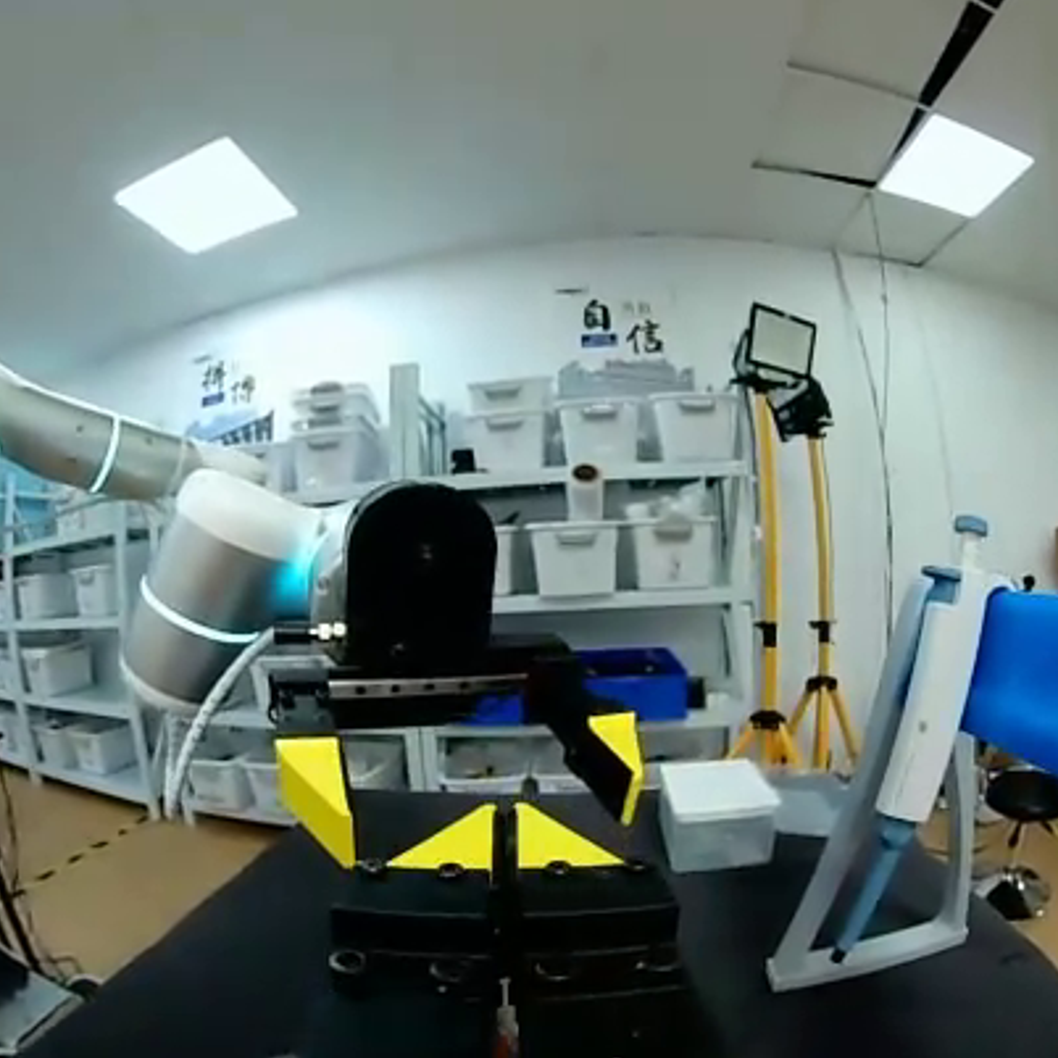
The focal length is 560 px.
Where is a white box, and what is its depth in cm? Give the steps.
Pixel: (569, 548)
Opposite edges: (535, 559), (614, 559)
Span in pixels = 614 - 535 = 79 px
Real span ~ 24.7 cm
Depth = focal length * real span / span in pixels = 560 * 24.7 / 79 = 175.1 cm
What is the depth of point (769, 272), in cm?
209.2
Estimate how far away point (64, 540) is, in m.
2.177
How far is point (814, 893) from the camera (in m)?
0.279
